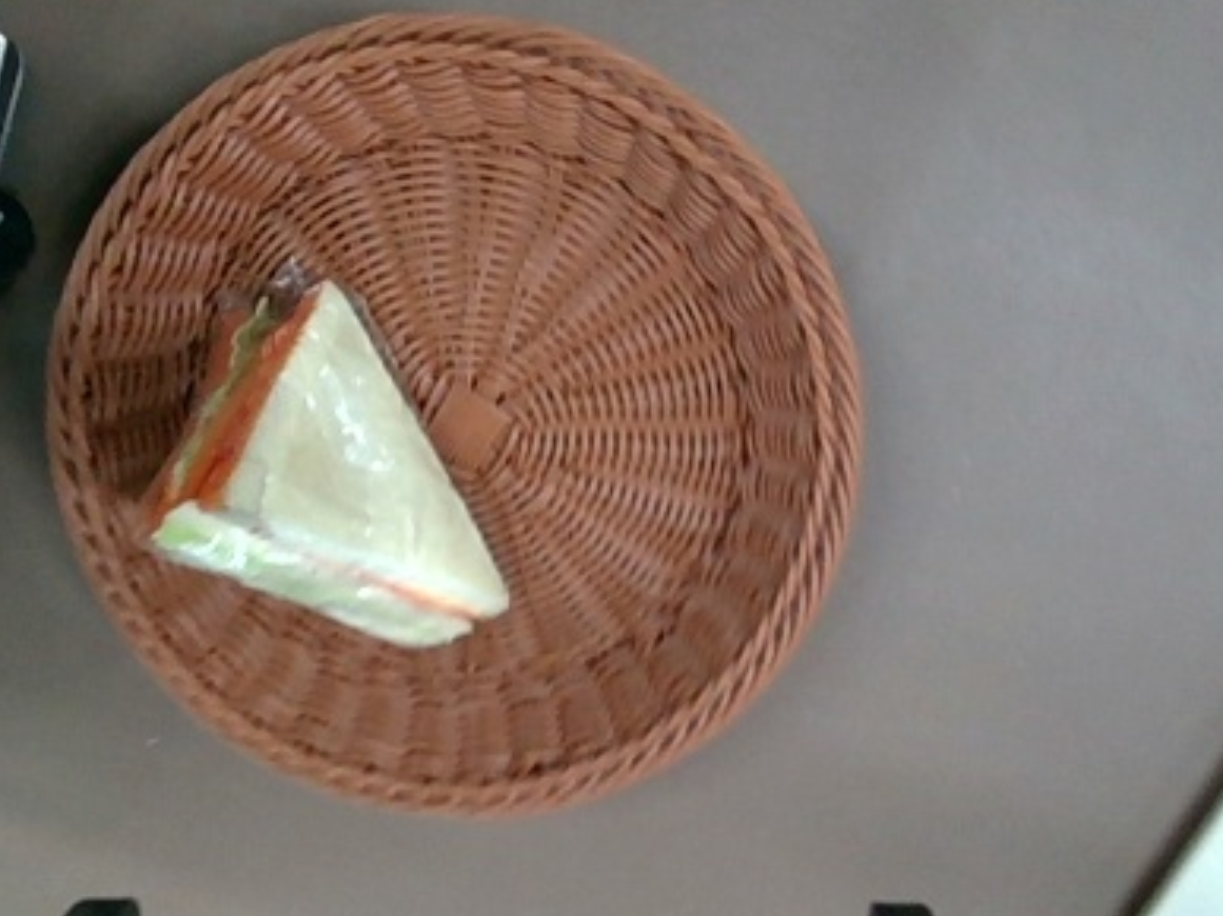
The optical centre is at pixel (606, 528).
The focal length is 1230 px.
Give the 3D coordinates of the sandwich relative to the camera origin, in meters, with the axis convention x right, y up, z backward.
(-0.091, 0.014, -0.405)
